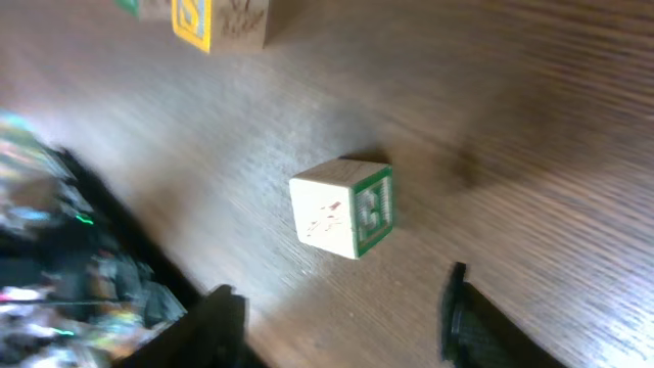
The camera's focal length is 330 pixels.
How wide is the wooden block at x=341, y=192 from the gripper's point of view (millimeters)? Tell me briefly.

Approximately 43 millimetres.

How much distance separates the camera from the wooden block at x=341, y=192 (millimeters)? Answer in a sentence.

It's about 120 millimetres away.

